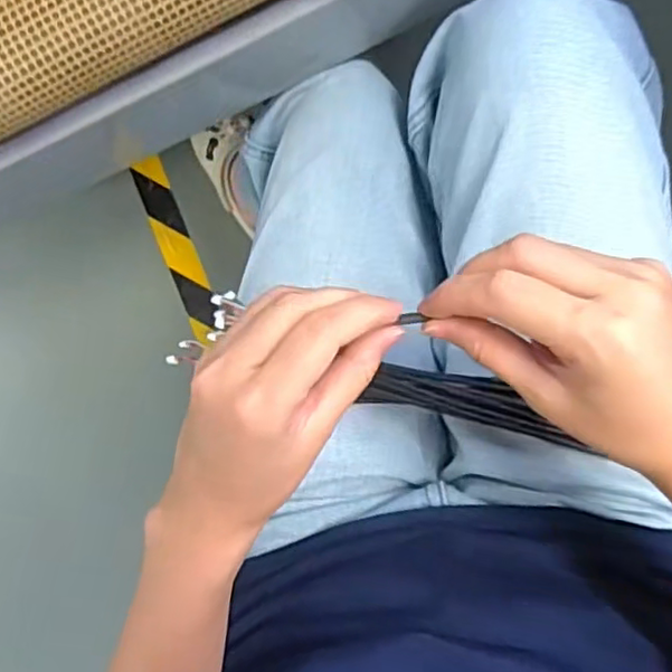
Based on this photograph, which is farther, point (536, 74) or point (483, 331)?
point (536, 74)

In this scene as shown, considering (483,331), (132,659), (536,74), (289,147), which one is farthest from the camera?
(289,147)

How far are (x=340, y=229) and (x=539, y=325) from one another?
0.811ft

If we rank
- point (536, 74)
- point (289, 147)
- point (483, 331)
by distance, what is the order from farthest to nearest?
point (289, 147)
point (536, 74)
point (483, 331)

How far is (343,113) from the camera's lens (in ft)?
1.63

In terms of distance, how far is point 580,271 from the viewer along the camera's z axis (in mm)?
247

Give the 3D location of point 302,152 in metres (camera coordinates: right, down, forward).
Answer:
(-0.024, -0.128, 0.495)

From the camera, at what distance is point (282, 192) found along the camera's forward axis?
1.625 feet

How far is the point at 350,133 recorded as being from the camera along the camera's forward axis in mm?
494

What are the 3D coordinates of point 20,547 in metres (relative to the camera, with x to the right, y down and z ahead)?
(-0.869, 0.579, 1.940)

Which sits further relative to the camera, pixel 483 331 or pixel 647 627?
pixel 647 627

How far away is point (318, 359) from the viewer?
25.6 cm

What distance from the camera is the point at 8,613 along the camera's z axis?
1922 mm

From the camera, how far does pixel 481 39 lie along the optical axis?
42.4 centimetres

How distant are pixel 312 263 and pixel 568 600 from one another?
0.25 m

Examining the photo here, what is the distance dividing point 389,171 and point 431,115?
4.7 cm

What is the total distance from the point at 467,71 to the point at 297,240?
0.15 metres

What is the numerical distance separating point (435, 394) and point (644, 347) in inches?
7.52

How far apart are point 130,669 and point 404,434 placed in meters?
0.21

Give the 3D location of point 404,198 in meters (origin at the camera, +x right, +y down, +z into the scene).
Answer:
(0.047, -0.096, 0.498)

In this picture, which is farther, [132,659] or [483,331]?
[132,659]

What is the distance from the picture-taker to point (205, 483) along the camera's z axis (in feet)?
0.92

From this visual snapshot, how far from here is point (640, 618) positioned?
13.64 inches
